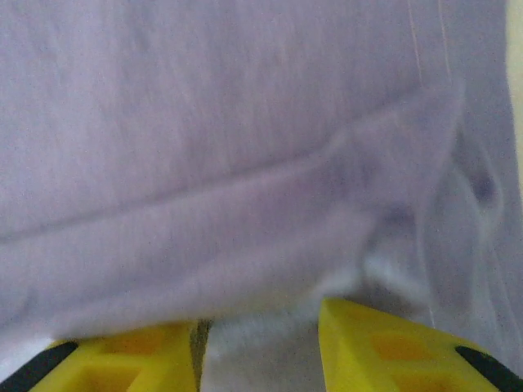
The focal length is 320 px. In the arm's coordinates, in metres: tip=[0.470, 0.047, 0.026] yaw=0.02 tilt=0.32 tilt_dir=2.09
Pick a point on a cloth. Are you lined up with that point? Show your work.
Cloth: at (207, 157)
Spot straight below the gripper: (264, 310)
Error right in the picture ≈ -0.018 m
Error up in the picture ≈ 0.043 m
Picture right, in the arm's axes = (cos(yaw), sin(yaw)) = (cos(0.02), sin(0.02)) = (1.000, 0.020)
Picture up, in the arm's axes = (-sin(yaw), cos(yaw)) = (-0.020, 1.000)
Move = error right × picture right + error up × picture up = -0.018 × (1.000, 0.020) + 0.043 × (-0.020, 1.000) = (-0.019, 0.043) m
Target = tip + move = (0.470, 0.047) + (-0.019, 0.043) = (0.451, 0.090) m
Length of the move = √((-0.019)² + 0.043²) = 0.047 m
Lined up (within 0.02 m)? 0.047 ≥ 0.02, so no
